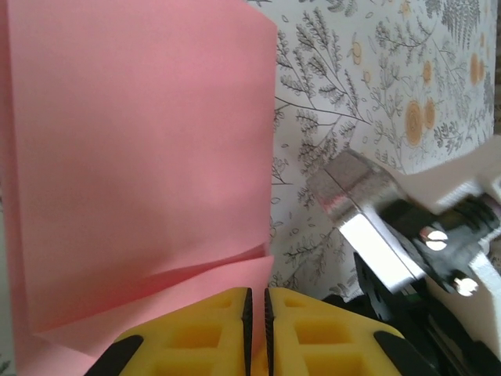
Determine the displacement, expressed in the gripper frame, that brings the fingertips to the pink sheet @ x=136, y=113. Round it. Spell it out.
Left by four centimetres, up by five centimetres and forward by three centimetres.
